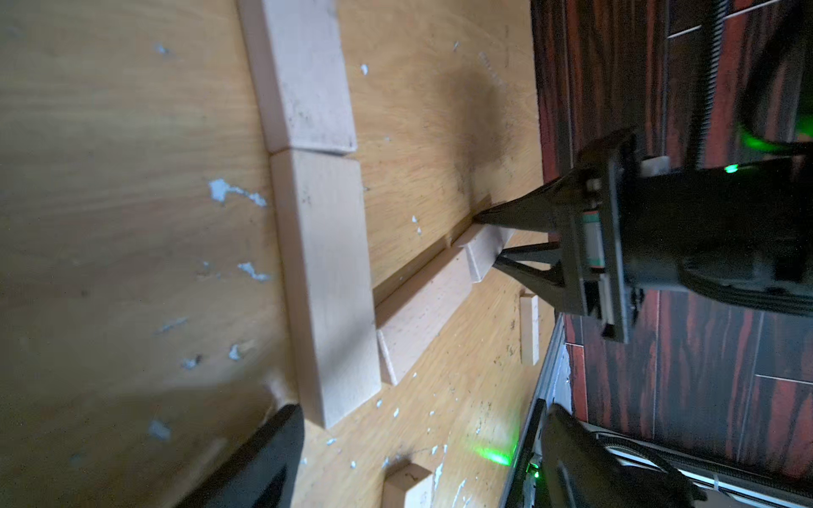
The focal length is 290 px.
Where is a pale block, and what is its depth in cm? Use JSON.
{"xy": [317, 180], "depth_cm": 9.6}
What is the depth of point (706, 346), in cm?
44.5
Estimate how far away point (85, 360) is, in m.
0.061
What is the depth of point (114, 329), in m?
0.065
